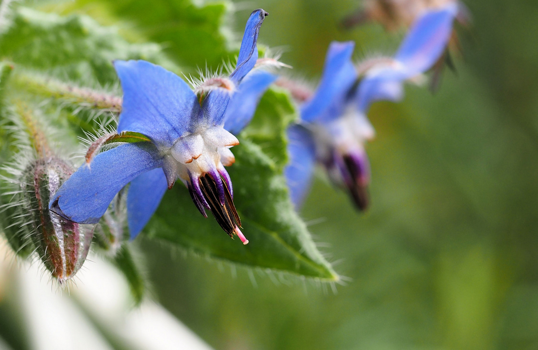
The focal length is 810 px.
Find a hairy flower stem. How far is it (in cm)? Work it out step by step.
Position in the image: (67, 92)
Endpoints: (13, 78), (120, 106)
Size in the image = sqrt((120 - 13)^2 + (106 - 78)^2) = 111 px
Physical size: about 1.1 cm
Distance from the camera = focal length * physical size / size in the image = 810 * 1.1 / 111 = 8.0 cm
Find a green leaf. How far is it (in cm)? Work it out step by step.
Position in the image: (252, 204)
Endpoints: (234, 261), (282, 93)
Size in the image = sqrt((282 - 234)^2 + (261 - 93)^2) = 175 px
Physical size: about 1.8 cm
Distance from the camera = focal length * physical size / size in the image = 810 * 1.8 / 175 = 8.3 cm
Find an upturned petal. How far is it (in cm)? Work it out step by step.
Position in the image: (236, 76)
Endpoints: (208, 124), (264, 11)
Size in the image = sqrt((264 - 208)^2 + (124 - 11)^2) = 126 px
Physical size: about 1.1 cm
Distance from the camera = focal length * physical size / size in the image = 810 * 1.1 / 126 = 7.1 cm
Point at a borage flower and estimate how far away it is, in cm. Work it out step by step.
Position in the image: (172, 141)
Endpoints: (77, 222), (267, 14)
Size in the image = sqrt((267 - 77)^2 + (222 - 14)^2) = 282 px
Physical size: about 2.5 cm
Distance from the camera = focal length * physical size / size in the image = 810 * 2.5 / 282 = 7.2 cm
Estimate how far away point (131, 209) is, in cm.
7.5
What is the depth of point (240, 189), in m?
0.09
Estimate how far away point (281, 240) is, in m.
0.08
